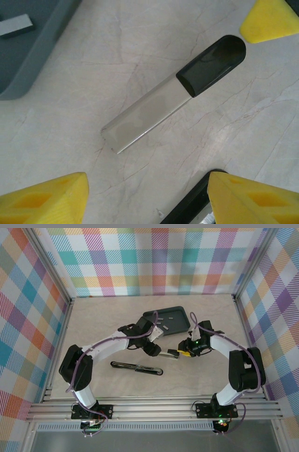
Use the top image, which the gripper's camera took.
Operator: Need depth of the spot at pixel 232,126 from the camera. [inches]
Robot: 8.3 inches
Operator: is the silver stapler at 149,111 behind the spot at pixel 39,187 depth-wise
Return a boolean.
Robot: True
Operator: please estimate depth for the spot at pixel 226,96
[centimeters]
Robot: 21.3 centimeters
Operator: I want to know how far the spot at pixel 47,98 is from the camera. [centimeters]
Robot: 18.4 centimeters
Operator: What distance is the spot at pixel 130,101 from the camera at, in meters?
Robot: 0.196 meters
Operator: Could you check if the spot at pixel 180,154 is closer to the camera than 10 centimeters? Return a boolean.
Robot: False
